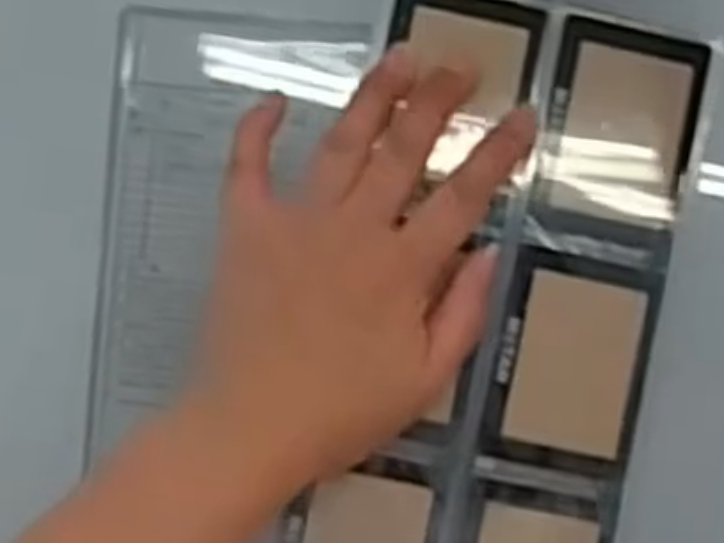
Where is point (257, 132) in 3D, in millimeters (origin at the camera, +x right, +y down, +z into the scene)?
(-41, -54, 492)

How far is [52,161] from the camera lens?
0.606 m

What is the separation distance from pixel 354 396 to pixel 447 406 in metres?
0.051

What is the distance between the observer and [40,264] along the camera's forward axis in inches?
23.79

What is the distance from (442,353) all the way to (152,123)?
196mm

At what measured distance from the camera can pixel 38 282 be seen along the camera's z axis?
604 mm

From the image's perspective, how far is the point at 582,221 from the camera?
49.9 centimetres

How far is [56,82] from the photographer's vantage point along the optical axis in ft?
1.981

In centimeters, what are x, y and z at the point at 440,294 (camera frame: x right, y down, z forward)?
(3.0, 0.9, 47.4)

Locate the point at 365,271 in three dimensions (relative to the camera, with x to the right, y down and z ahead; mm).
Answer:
(1, 0, 461)

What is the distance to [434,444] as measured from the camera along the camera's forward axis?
49.5cm

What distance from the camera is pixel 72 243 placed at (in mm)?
610

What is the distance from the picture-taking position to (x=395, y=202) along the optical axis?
1.569 feet

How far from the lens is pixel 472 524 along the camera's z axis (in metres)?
0.491

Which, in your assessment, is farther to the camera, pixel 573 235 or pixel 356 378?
pixel 573 235

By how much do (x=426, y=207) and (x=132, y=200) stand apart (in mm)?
170

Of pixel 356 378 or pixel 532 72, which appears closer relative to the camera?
pixel 356 378

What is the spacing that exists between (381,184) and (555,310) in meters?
0.133

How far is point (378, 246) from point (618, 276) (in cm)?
10.3
